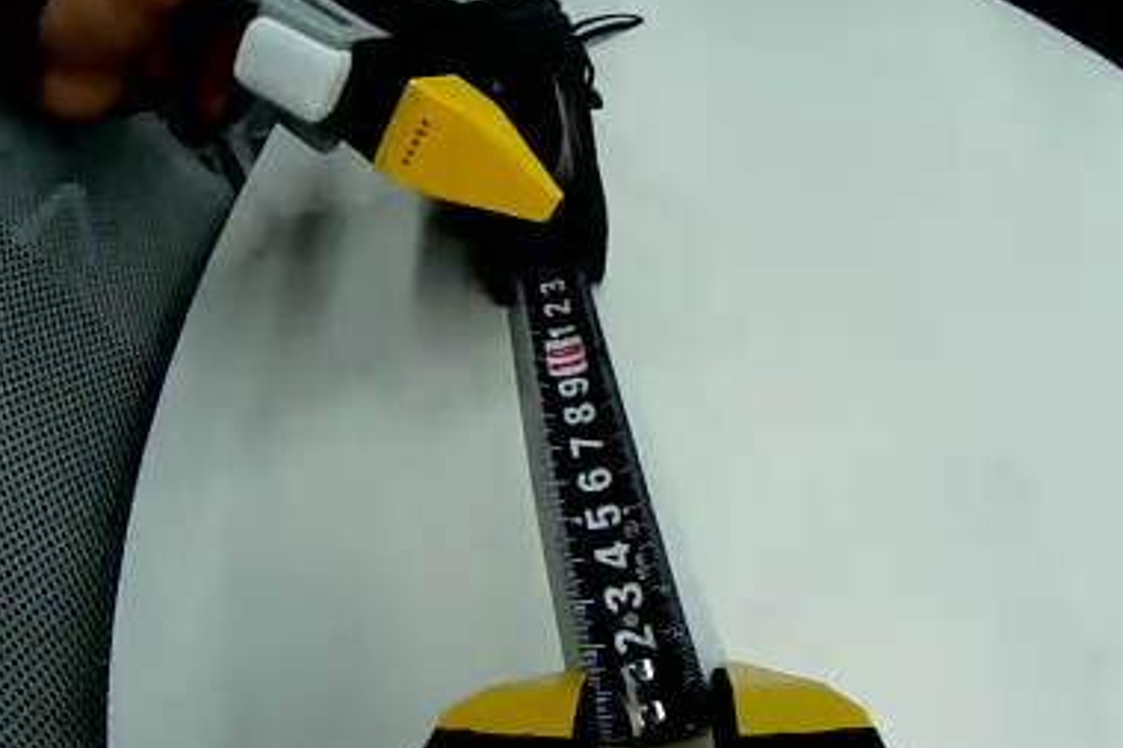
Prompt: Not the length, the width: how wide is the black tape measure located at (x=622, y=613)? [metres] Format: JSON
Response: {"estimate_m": 0.024}

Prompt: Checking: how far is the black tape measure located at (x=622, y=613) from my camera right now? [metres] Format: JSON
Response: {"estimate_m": 0.124}

